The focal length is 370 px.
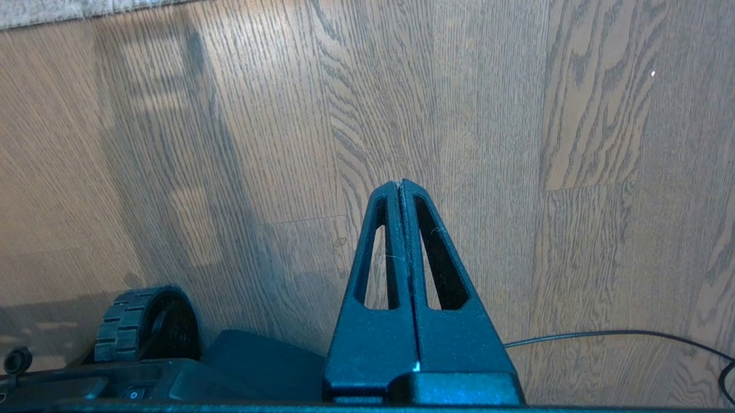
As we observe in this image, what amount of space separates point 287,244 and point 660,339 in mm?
597

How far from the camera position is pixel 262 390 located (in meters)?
0.45

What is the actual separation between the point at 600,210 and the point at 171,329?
0.59 metres

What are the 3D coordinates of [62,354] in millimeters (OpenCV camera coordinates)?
(-502, 235, 608)

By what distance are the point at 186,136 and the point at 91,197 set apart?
0.544 feet

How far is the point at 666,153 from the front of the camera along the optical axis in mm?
458

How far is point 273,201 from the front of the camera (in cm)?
49.0

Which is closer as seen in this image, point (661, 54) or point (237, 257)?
point (661, 54)

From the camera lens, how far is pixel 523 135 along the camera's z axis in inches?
17.51

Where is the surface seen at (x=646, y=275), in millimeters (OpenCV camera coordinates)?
(402, 92, 530)

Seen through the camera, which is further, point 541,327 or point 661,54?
point 541,327

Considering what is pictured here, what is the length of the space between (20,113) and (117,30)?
0.550ft

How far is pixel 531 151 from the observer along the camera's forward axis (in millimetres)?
453

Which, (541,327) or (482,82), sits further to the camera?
(541,327)

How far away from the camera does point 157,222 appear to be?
0.51 m

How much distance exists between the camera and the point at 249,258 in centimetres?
52.8

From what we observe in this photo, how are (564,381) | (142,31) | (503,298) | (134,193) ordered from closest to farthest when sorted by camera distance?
1. (142,31)
2. (134,193)
3. (503,298)
4. (564,381)

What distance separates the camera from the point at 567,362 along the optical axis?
59.4cm

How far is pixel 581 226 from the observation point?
49.4 cm

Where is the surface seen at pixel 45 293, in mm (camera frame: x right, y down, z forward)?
(-485, 123, 556)

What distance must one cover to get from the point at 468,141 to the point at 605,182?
0.19m

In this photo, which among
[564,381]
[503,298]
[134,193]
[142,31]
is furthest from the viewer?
[564,381]

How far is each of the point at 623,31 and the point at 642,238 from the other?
0.28 m
